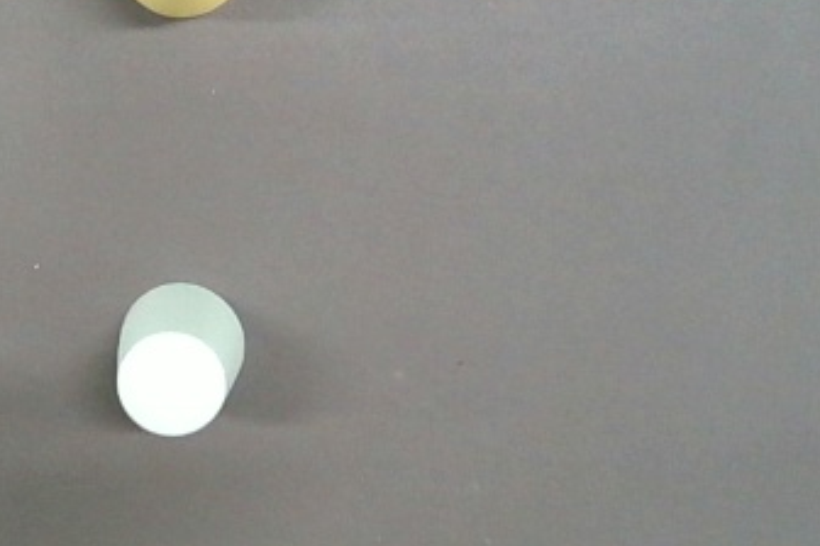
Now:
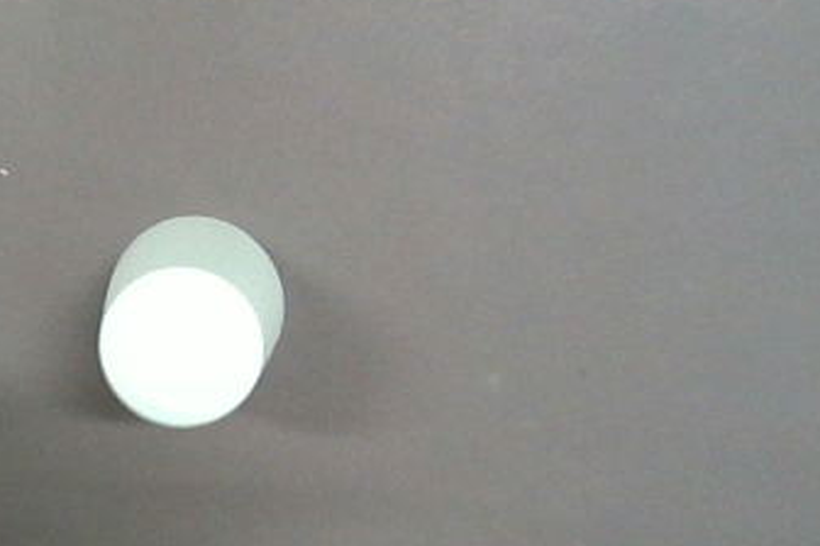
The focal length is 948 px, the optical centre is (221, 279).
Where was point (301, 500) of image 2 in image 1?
[272, 475]
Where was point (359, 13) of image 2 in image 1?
[274, 130]
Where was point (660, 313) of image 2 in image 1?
[512, 317]
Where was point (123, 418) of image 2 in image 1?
[131, 430]
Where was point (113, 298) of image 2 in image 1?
[122, 358]
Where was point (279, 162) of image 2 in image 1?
[229, 239]
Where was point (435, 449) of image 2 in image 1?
[363, 429]
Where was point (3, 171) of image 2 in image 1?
[35, 266]
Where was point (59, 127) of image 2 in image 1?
[71, 232]
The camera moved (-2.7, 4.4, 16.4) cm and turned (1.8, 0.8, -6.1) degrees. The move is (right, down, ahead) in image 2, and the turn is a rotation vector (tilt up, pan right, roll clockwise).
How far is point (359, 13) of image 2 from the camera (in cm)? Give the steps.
In image 1: (274, 130)
Lens distortion: small
With the camera's turn undone = (274, 130) rotated by (-1.8, -0.8, 6.1) degrees = (274, 166)
Shift in y = 166 - 13 = 153 px
Pixels from centre = 166 - 279 = -113 px
Depth = (focal length × move down - pixels from centre × move ahead) / shift = (948 × 4.4 - (-113) × 16.4) / 153 = (4171.2 - (-1853.2)) / 153 = 6024.4 / 153 = 39.4 cm
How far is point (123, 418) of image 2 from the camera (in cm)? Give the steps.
In image 1: (131, 430)
Lens distortion: small
With the camera's turn undone = (131, 430) rotated by (-1.8, -0.8, 6.1) degrees = (100, 450)
Shift in y = 450 - 418 = 32 px
Pixels from centre = 450 - 279 = 171 px
Depth = (focal length × move down - pixels from centre × move ahead) / shift = (948 × 4.4 - 171 × 16.4) / 32 = (4171.2 - 2804.4) / 32 = 1366.8 / 32 = 42.7 cm
